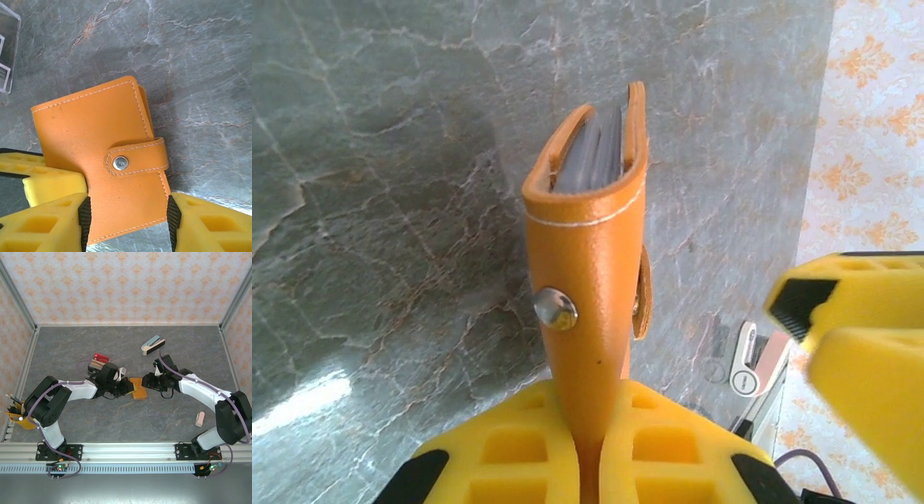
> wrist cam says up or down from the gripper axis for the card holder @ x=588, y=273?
up
